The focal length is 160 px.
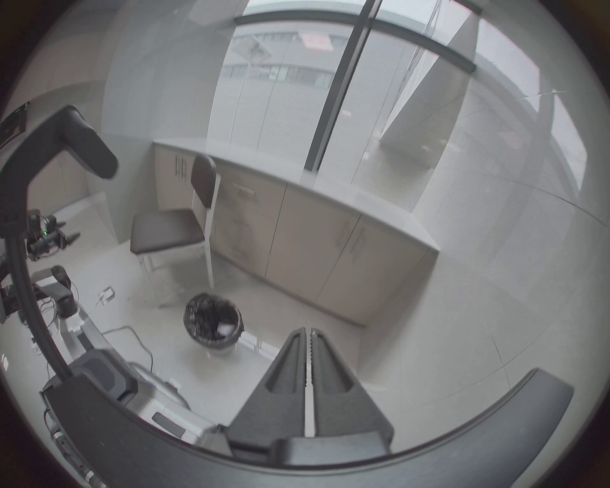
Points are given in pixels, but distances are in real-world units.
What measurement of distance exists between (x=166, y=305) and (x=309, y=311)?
3.151 feet

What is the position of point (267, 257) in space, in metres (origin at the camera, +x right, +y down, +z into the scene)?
(-0.228, 0.081, 1.004)

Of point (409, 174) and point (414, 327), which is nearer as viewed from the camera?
point (414, 327)

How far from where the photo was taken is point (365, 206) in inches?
29.10

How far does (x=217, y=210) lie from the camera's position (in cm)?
97.1

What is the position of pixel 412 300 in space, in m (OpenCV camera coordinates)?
(0.528, 0.272, 0.690)

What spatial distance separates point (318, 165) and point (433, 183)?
791 millimetres

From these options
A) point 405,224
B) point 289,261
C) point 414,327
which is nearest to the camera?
point 414,327

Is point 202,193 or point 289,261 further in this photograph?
point 289,261

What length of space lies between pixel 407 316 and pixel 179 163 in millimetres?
1645

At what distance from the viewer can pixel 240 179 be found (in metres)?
0.82

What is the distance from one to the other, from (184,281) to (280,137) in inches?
49.26

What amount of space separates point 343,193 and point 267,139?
80.5cm

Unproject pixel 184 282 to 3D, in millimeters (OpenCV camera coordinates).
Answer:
(-827, 264, 971)

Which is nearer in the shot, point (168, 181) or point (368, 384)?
point (368, 384)

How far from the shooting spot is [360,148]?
997 millimetres

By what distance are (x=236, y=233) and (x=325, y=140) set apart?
856 millimetres

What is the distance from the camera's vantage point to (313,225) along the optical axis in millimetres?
800

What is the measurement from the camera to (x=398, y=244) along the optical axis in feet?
2.27

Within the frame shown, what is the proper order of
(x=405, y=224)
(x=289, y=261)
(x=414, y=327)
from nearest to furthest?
(x=414, y=327) < (x=405, y=224) < (x=289, y=261)

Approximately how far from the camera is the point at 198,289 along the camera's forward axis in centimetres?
97.5

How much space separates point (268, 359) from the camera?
0.78 meters

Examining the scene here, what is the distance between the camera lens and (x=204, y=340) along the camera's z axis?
0.53m
